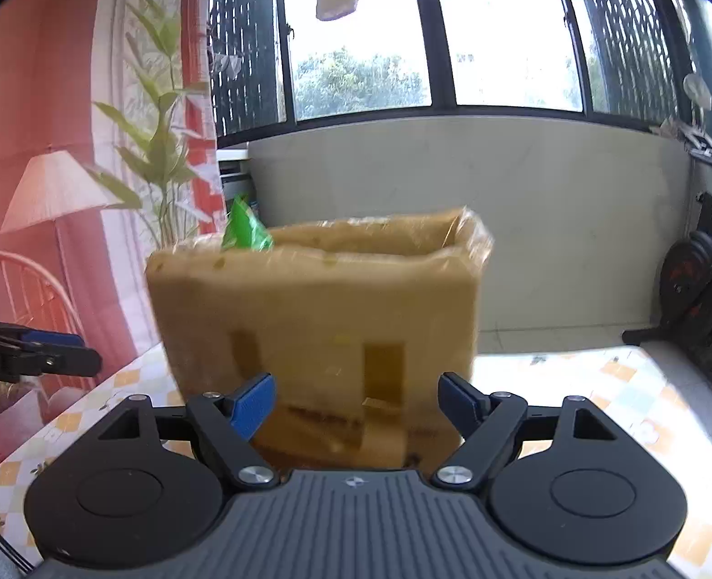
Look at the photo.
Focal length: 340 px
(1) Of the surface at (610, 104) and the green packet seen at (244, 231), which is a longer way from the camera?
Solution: The surface at (610, 104), by depth.
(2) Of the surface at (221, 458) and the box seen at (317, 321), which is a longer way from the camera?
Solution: The box seen at (317, 321), by depth.
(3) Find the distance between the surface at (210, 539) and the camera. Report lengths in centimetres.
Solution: 3.8 centimetres.
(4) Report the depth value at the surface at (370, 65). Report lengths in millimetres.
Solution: About 1356 millimetres from the camera.
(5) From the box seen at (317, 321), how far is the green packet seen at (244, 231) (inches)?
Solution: The distance is about 5.3 inches.
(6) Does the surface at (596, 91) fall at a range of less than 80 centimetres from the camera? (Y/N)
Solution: N
